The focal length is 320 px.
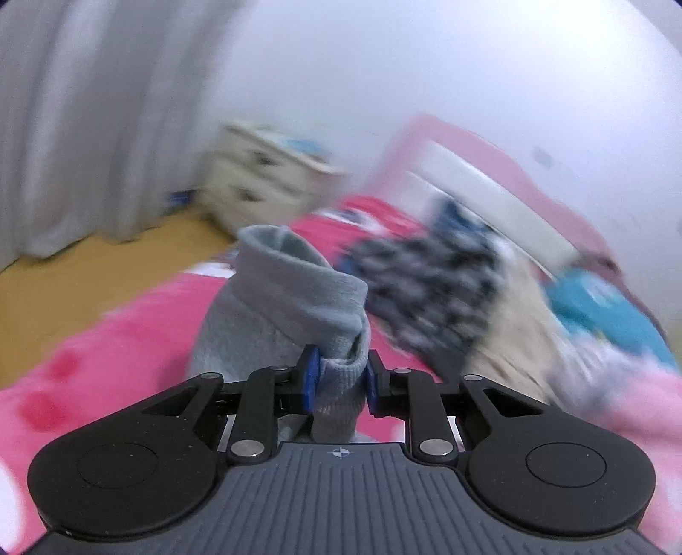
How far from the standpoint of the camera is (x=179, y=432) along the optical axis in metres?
0.06

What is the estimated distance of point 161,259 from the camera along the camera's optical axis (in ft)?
3.48

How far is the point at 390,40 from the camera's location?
1.16 metres

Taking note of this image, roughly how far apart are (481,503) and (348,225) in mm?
869

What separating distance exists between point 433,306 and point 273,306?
0.46 meters

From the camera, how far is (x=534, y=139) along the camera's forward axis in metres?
1.19

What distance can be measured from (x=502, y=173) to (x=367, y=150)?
63.5 cm

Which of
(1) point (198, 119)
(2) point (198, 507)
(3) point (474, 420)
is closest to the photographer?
(2) point (198, 507)

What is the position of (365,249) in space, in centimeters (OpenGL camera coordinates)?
(3.8, 6.0, -60.6)

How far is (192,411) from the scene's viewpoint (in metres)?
0.07

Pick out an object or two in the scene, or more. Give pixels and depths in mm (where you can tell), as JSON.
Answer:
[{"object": "pink headboard", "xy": [490, 171], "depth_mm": 1278}, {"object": "grey curtain", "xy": [85, 120]}, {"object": "pink bed cover", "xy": [128, 354], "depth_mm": 250}, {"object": "cream nightstand", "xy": [260, 184], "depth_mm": 1214}, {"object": "grey knitted garment", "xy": [281, 308], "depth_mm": 142}]

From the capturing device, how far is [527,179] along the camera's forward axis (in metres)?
1.25

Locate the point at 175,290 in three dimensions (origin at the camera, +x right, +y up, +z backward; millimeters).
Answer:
(-215, -12, -363)

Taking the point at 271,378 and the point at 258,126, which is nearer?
the point at 271,378

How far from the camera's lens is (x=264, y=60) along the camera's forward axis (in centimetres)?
118.4

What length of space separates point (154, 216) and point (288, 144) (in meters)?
0.65

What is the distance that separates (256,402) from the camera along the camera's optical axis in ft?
0.26

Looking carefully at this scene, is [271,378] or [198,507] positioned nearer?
[198,507]
